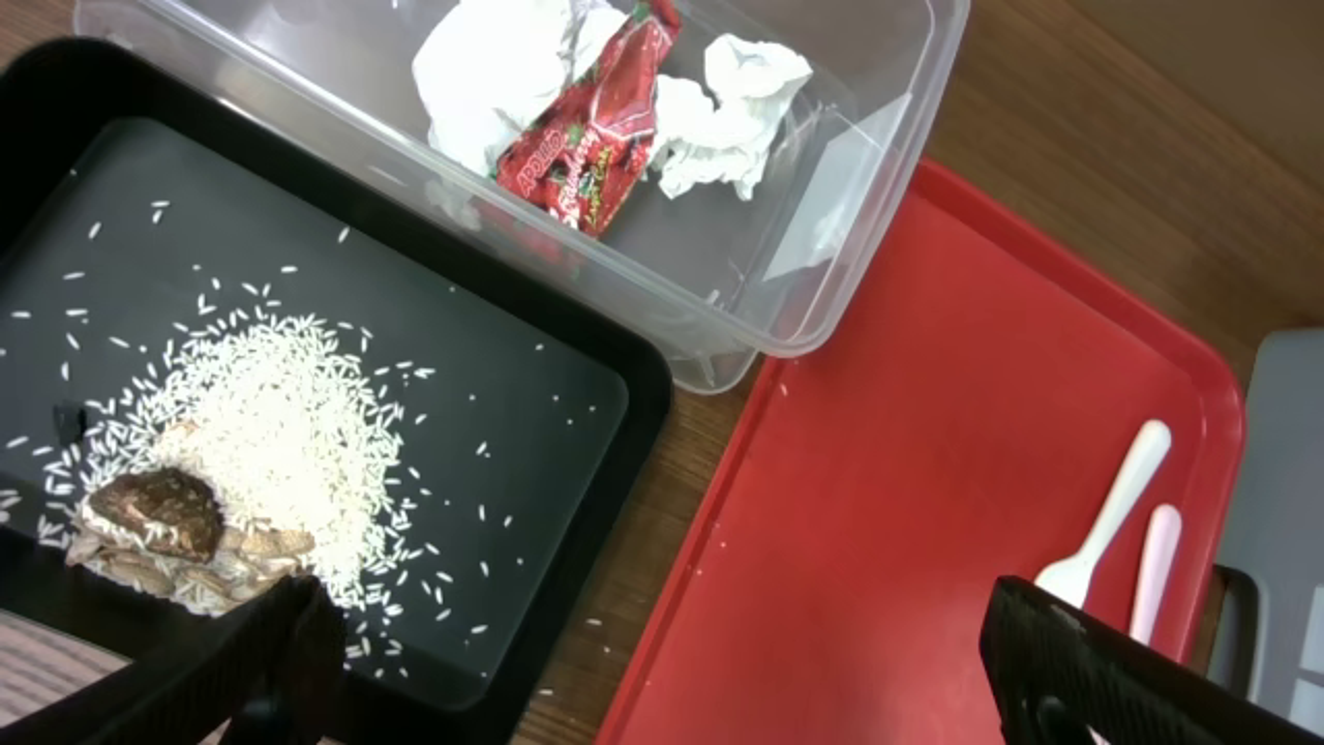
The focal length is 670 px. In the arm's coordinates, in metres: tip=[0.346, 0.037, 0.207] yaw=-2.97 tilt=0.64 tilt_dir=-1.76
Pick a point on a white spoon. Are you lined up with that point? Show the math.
White spoon: pixel (1064, 578)
Going straight down, the gripper lands at: (537, 509)
Error right in the picture ≈ 0.282 m
Error up in the picture ≈ -0.039 m
Picture right, in the arm's axes = (cos(yaw), sin(yaw)) = (cos(-2.97), sin(-2.97)) = (-0.985, -0.171)
Picture up, in the arm's axes = (-sin(yaw), cos(yaw)) = (0.171, -0.985)
Move = error right × picture right + error up × picture up = 0.282 × (-0.985, -0.171) + (-0.039) × (0.171, -0.985) = (-0.284, -0.010) m
New position = tip + move = (0.346, 0.037) + (-0.284, -0.010) = (0.062, 0.027) m
Distance to move = √((-0.284)² + (-0.010)²) = 0.284 m
Lined up (within 0.02 m)? 0.284 ≥ 0.02, so no
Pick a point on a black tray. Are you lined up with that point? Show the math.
Black tray: pixel (549, 385)
Going straight down, the gripper lands at: (537, 509)
Error right in the picture ≈ 0.003 m
Error up in the picture ≈ 0.055 m
Picture right, in the arm's axes = (cos(yaw), sin(yaw)) = (cos(-2.97), sin(-2.97)) = (-0.985, -0.171)
Picture up, in the arm's axes = (-sin(yaw), cos(yaw)) = (0.171, -0.985)
Move = error right × picture right + error up × picture up = 0.003 × (-0.985, -0.171) + 0.055 × (0.171, -0.985) = (0.006, -0.055) m
New position = tip + move = (0.346, 0.037) + (0.006, -0.055) = (0.352, -0.018) m
Distance to move = √(0.006² + (-0.055)²) = 0.055 m
Lined up (within 0.02 m)? 0.055 ≥ 0.02, so no
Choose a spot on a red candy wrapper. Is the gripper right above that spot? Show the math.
Red candy wrapper: pixel (572, 164)
Going straight down, the gripper lands at: (537, 509)
Error right in the picture ≈ 0.007 m
Error up in the picture ≈ 0.152 m
Picture right, in the arm's axes = (cos(yaw), sin(yaw)) = (cos(-2.97), sin(-2.97)) = (-0.985, -0.171)
Picture up, in the arm's axes = (-sin(yaw), cos(yaw)) = (0.171, -0.985)
Move = error right × picture right + error up × picture up = 0.007 × (-0.985, -0.171) + 0.152 × (0.171, -0.985) = (0.019, -0.151) m
New position = tip + move = (0.346, 0.037) + (0.019, -0.151) = (0.365, -0.114) m
Distance to move = √(0.019² + (-0.151)²) = 0.152 m
Lined up (within 0.02 m)? 0.152 ≥ 0.02, so no
